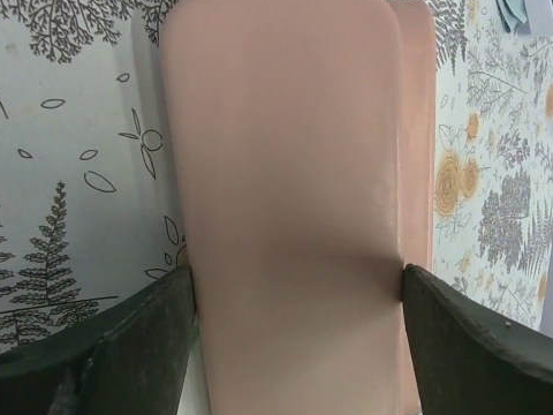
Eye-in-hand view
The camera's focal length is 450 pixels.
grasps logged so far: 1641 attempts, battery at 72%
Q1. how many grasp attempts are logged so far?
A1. 1641 attempts

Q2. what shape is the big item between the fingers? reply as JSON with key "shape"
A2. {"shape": "rounded rectangle"}

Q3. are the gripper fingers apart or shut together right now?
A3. The fingers are apart.

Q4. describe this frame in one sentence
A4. Two dark gripper fingers are on either side of a smooth pink object with rounded corners, over a pale surface printed with plants.

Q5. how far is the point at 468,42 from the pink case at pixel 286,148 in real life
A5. 9.4 in

